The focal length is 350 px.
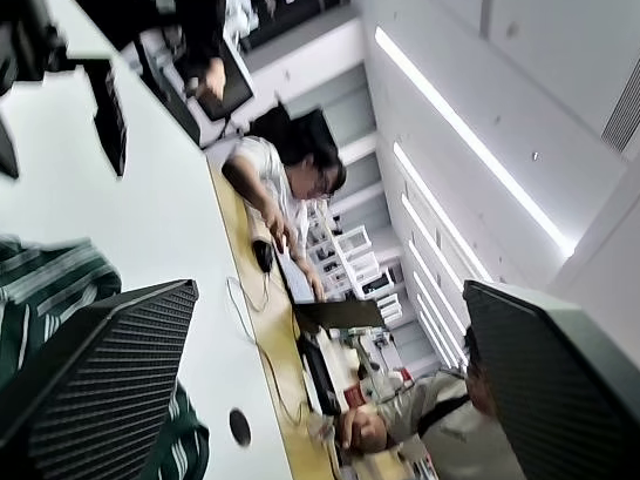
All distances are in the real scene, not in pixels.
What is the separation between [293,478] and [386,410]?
0.551m

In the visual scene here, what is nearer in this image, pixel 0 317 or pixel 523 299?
pixel 523 299

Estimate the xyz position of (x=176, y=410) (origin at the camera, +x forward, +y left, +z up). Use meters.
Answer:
(0.311, 0.127, -0.151)

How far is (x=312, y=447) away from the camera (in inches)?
23.68

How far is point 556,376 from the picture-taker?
0.198ft

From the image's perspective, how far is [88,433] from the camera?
6.0cm

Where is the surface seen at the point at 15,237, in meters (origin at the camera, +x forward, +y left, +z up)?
(0.275, 0.226, 0.001)

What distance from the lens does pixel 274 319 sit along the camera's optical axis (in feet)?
2.475

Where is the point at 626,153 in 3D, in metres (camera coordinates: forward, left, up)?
(2.275, -1.989, 0.562)

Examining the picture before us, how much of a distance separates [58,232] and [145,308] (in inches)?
12.04

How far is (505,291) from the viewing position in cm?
7.8

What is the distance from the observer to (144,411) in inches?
2.97

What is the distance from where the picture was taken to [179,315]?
93 millimetres

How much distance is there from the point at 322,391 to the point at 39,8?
0.740m

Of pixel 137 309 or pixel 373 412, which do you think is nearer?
pixel 137 309

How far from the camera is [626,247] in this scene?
2.313 m

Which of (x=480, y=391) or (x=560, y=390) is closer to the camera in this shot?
(x=560, y=390)

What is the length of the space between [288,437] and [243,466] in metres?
0.163

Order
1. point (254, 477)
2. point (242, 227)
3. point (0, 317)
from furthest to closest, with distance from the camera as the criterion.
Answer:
point (242, 227), point (254, 477), point (0, 317)

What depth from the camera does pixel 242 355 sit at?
0.524m

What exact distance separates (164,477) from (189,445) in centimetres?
3.7

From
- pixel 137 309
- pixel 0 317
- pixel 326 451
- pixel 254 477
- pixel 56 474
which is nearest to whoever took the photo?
pixel 56 474
